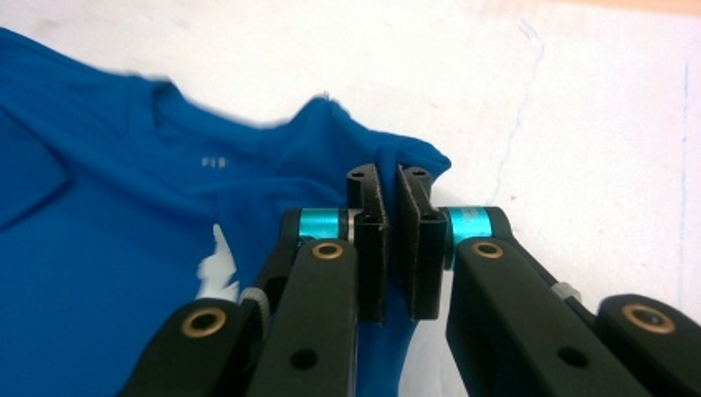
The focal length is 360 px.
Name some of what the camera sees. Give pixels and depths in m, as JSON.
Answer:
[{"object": "collar", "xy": [214, 162], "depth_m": 0.196}]

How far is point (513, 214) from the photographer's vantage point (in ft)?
0.515

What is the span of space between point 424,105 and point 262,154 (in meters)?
0.094

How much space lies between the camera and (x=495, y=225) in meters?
0.085

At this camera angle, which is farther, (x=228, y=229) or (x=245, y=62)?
(x=245, y=62)

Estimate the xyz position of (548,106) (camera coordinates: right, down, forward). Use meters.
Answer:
(0.105, -0.048, 0.189)

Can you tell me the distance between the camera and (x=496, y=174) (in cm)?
17.0

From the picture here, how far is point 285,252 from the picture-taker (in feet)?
0.267

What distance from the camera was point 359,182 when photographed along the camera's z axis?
0.104 m

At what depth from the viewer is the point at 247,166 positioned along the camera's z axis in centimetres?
19.2

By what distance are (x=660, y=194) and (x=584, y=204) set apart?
0.031 metres

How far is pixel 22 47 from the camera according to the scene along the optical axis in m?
0.268

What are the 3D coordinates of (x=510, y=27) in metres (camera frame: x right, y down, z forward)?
(0.104, -0.111, 0.232)

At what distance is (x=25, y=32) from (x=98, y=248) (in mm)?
303

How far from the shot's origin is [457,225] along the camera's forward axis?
86 mm

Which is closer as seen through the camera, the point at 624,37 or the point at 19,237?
the point at 19,237

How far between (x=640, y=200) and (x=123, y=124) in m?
0.273
